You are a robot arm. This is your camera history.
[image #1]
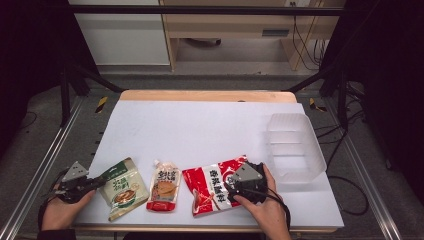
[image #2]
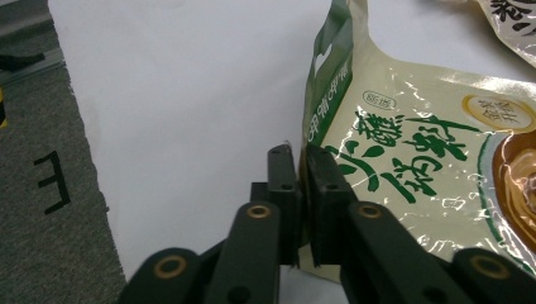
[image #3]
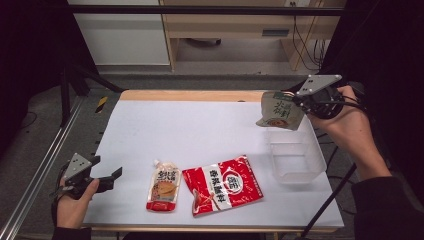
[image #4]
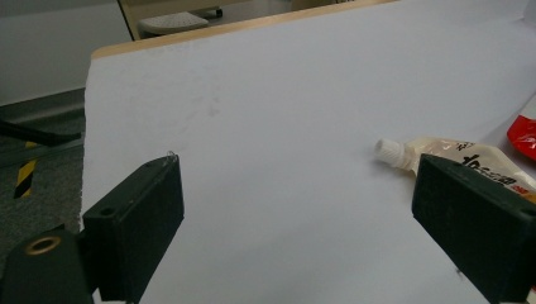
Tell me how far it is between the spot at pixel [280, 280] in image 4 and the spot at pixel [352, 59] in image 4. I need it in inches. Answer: Around 11.3 inches, point to point.
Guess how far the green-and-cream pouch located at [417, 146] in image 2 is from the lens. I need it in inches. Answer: Around 5.2 inches.
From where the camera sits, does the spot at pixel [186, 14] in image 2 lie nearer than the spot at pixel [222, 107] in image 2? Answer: No
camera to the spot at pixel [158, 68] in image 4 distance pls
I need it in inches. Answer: The depth is 13.5 inches.
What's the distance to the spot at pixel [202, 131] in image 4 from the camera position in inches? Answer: 10.2 inches or so.
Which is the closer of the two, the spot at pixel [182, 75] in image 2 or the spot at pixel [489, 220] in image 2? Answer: The spot at pixel [489, 220] in image 2, it seems.
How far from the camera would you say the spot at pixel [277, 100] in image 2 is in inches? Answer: That's 5.9 inches.
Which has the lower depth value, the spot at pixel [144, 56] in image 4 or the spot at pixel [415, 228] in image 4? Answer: That would be the spot at pixel [415, 228] in image 4.
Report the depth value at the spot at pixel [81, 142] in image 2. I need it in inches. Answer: Roughly 34.5 inches from the viewpoint.
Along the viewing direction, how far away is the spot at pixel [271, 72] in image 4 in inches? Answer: Approximately 13.1 inches.
